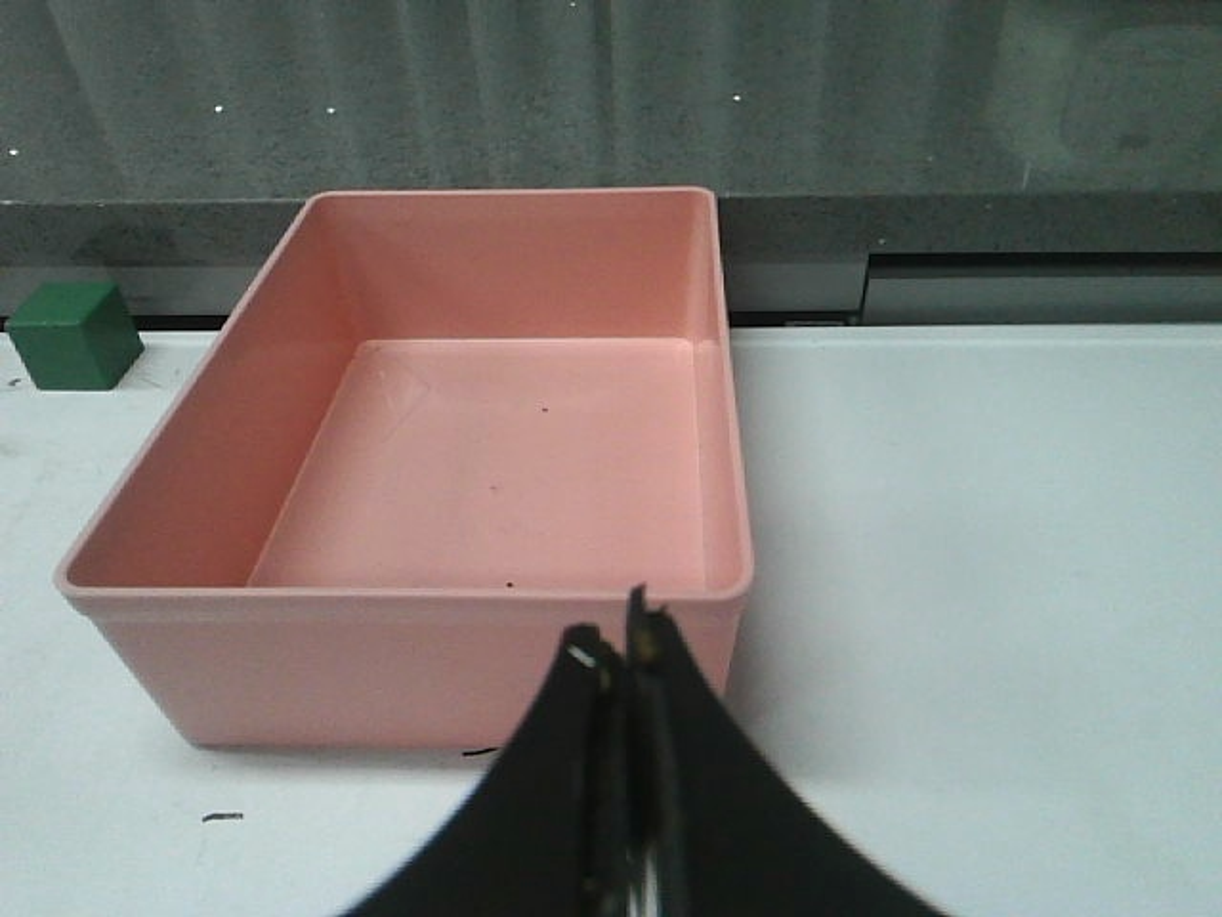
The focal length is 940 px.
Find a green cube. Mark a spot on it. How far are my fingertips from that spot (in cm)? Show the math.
Where the fingertips would meet: pixel (628, 694), depth ~ 11.7 cm
Green cube: pixel (73, 335), depth ~ 56.1 cm
Forward = object depth - fingertip depth = 56.1 - 11.7 = 44.4 cm
Right of the fingertips ~ -31.7 cm
Down from the fingertips ~ -9.2 cm
Distance = sqrt(forward**2 + right**2 + down**2) = sqrt(44.4**2 + (-31.7)**2 + (-9.2)**2) = 55.3 cm
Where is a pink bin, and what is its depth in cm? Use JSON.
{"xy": [455, 428], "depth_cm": 53.8}
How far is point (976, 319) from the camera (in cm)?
61.6
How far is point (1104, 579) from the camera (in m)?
0.44
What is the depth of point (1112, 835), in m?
0.34
